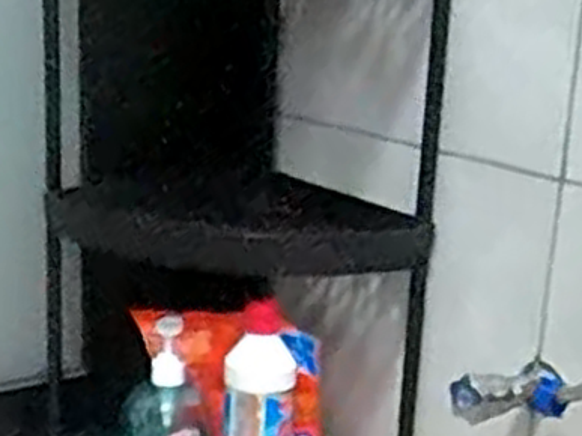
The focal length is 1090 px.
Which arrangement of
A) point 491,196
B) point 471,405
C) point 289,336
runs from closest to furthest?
point 471,405
point 491,196
point 289,336

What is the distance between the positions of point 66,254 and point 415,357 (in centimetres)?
33.5

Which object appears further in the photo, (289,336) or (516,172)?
(289,336)

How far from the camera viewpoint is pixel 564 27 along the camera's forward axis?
0.822 meters

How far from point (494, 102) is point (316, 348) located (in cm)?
28.5

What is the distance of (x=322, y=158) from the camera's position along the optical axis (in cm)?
103.7

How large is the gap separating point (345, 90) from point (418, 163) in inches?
4.38

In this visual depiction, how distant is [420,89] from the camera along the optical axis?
928 mm

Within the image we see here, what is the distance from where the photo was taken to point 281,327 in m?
1.002

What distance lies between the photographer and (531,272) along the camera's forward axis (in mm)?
863

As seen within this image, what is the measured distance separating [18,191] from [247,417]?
0.958ft

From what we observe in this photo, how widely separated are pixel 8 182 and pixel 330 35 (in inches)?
12.81

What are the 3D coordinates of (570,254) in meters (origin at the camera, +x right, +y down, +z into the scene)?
(0.205, 0.028, 0.829)

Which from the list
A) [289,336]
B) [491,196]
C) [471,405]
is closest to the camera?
[471,405]

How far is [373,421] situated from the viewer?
101.5 cm

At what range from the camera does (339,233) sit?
1.025m

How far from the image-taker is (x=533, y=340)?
86.7cm

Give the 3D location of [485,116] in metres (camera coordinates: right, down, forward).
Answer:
(0.154, -0.080, 0.901)

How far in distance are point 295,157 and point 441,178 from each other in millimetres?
180

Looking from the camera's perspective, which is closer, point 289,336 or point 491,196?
point 491,196

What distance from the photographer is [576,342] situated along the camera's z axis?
2.733 ft

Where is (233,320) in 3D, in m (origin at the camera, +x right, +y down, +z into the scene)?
(-0.054, 0.097, 1.016)

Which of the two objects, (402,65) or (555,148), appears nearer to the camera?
(555,148)
